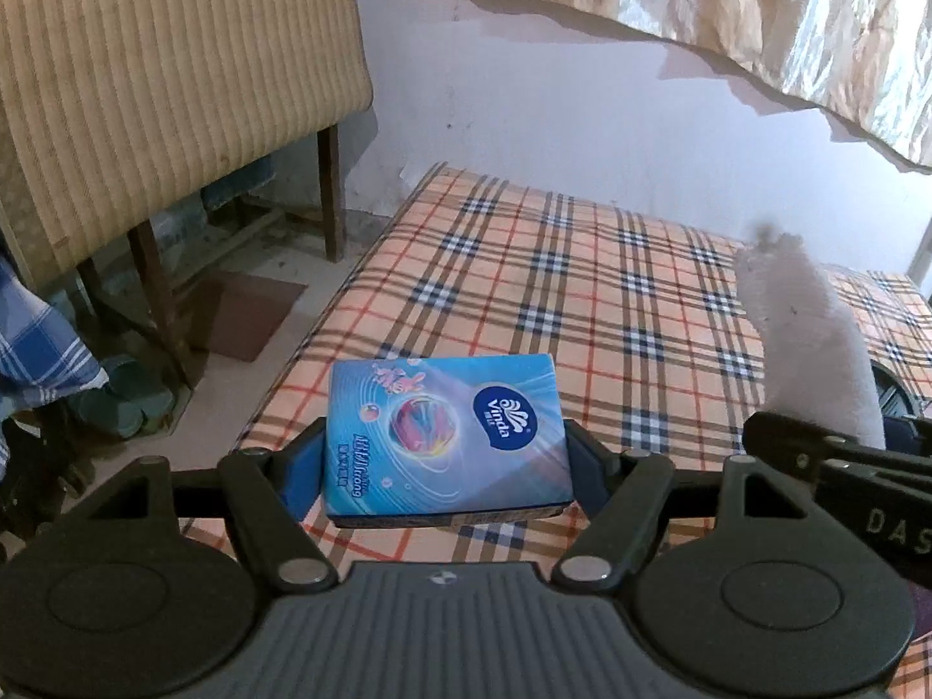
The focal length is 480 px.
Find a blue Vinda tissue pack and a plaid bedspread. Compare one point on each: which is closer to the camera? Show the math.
Blue Vinda tissue pack: at (428, 440), depth: about 12.3 cm
Plaid bedspread: at (482, 267), depth: about 48.9 cm
Depths: 12.3 < 48.9
Closer to the camera: blue Vinda tissue pack
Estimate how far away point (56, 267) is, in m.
0.45
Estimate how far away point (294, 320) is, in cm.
105.4
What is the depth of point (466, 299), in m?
0.45
